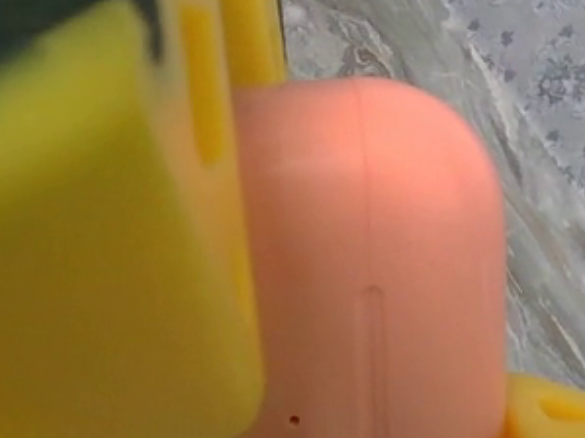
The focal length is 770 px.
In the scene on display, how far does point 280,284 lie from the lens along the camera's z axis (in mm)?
70

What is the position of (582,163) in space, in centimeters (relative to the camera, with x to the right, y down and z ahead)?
(23.4, -4.6, 61.8)

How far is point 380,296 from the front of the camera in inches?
2.81

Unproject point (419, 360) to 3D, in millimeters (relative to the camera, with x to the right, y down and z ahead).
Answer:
(12, 13, 74)

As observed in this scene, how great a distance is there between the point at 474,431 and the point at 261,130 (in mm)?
37

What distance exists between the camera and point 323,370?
0.239ft

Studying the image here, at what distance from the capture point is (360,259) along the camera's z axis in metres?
0.070

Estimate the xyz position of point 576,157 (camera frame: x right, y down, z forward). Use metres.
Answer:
(0.230, -0.051, 0.619)

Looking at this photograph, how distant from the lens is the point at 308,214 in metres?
0.069

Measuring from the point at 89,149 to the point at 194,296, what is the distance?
0.015 metres

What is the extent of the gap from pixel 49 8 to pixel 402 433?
5.3cm

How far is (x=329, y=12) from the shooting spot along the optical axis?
1.820ft

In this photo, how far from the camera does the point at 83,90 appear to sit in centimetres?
4.1

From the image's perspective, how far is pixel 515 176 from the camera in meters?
0.573

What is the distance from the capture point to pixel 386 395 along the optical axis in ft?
0.244
